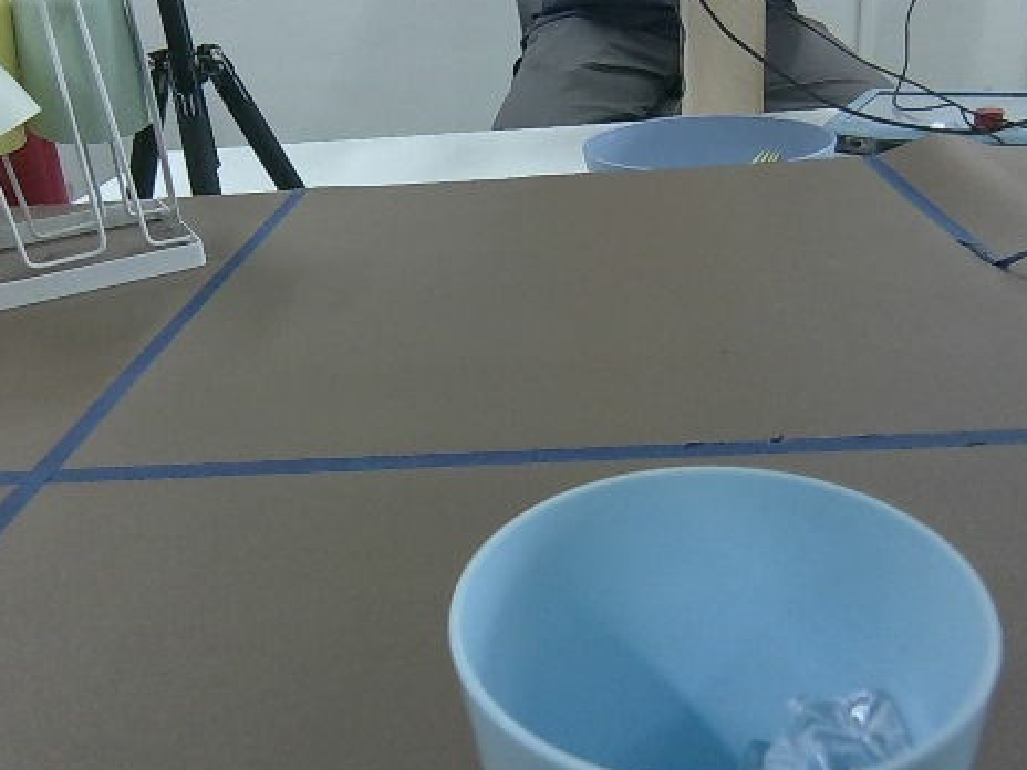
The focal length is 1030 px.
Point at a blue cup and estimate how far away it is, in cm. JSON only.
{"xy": [642, 622], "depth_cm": 18.2}
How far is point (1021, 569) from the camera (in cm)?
28.7
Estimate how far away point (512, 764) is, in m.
0.143
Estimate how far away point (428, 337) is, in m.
0.472
